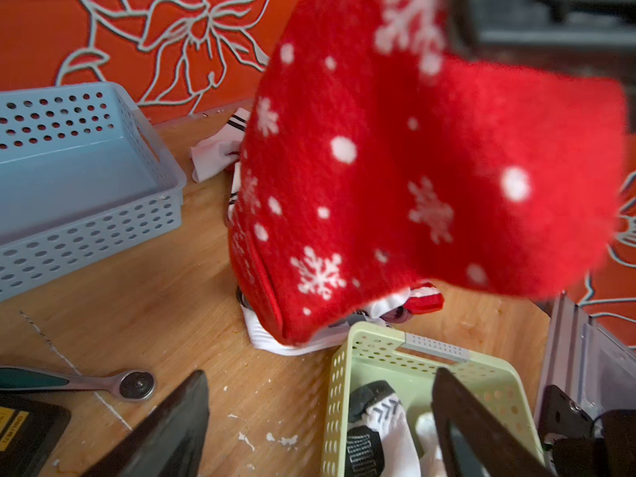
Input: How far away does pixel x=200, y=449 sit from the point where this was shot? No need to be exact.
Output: Approx. 9 cm.
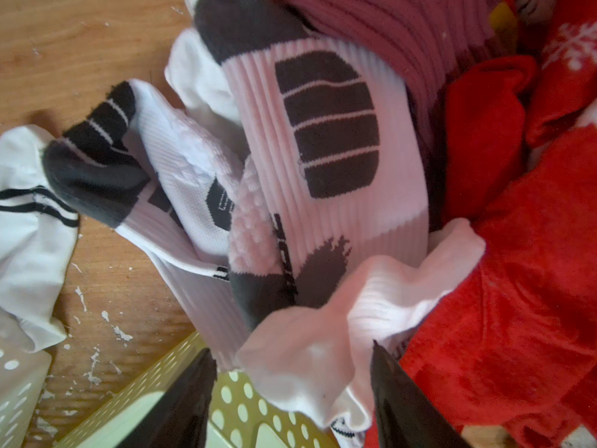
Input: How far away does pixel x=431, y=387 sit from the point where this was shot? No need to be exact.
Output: Approx. 15 cm.
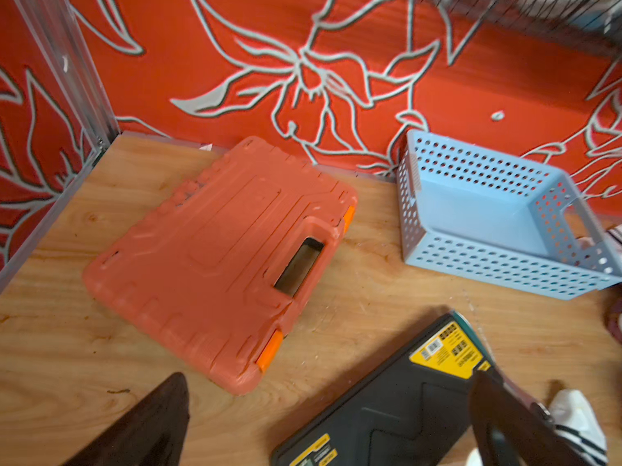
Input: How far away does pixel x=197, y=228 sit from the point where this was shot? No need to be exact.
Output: Approx. 30 cm.
